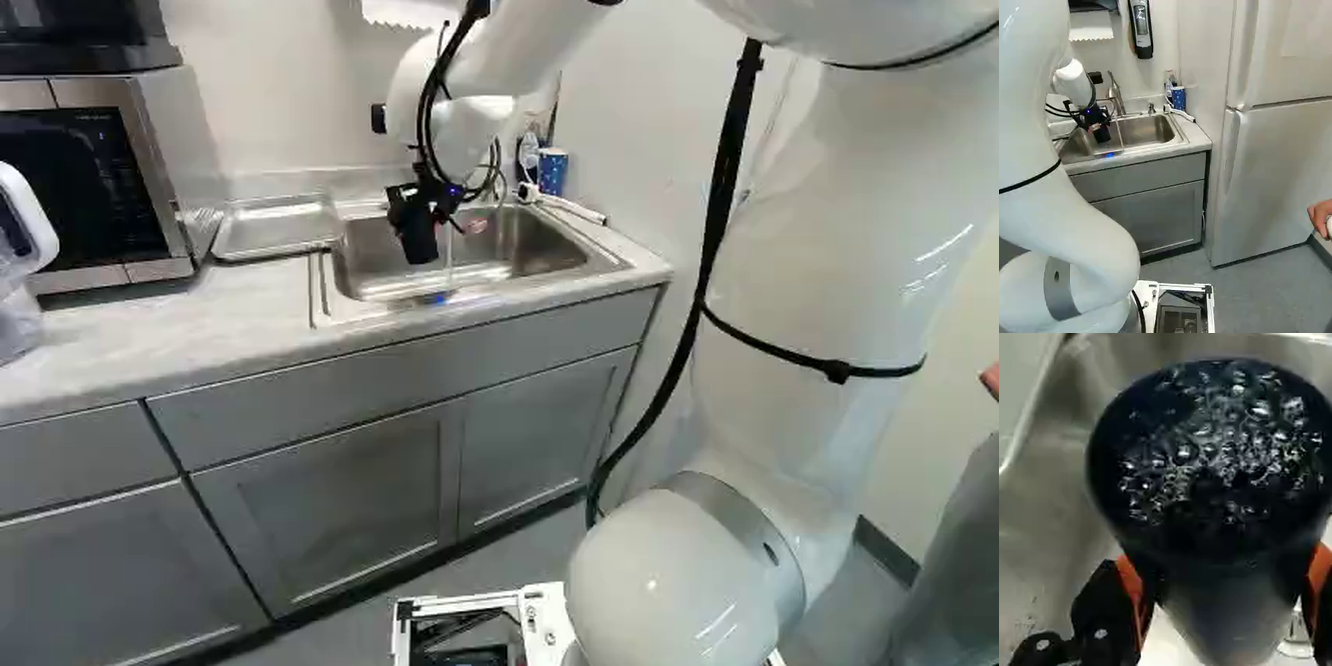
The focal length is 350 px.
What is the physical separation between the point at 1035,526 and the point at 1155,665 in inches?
8.40

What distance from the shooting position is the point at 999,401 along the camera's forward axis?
0.280 meters

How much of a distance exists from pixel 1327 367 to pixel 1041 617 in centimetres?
35.3

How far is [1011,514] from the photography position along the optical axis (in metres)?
0.286

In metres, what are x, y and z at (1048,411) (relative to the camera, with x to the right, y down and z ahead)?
(-0.090, -0.069, 0.290)

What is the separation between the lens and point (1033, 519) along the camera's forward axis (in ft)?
1.020

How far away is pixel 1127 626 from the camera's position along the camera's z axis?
0.138m

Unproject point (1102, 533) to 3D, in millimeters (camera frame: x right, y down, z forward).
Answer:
(-71, 40, 426)

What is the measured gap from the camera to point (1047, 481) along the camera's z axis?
0.314m

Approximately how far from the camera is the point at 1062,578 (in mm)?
374

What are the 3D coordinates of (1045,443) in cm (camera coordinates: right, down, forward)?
(-9.5, -4.6, 30.0)

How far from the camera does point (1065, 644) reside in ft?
0.437

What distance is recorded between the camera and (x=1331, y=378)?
304 millimetres

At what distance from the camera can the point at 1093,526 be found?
1.363ft

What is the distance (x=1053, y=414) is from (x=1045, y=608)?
0.183 m
